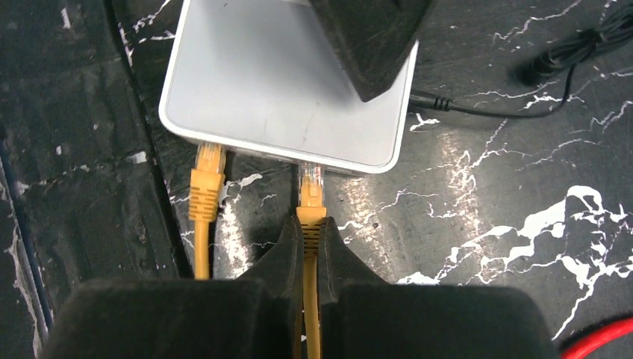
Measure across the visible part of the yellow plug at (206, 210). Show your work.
Physical size ≈ 1.1 cm
Edges: (189, 209), (216, 212)
Apparent size = √((216 - 189)² + (212 - 209)²) = 27 px
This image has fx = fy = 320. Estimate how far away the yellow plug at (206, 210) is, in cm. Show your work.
Depth = focal length × physical size / apparent size = 320 × 1.1 / 27 = 13.0 cm
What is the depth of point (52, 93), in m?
0.153
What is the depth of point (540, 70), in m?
0.171
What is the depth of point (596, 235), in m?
0.172
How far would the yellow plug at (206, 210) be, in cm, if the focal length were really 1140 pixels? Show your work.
Depth = focal length × physical size / apparent size = 1140 × 1.1 / 27 = 46.4 cm
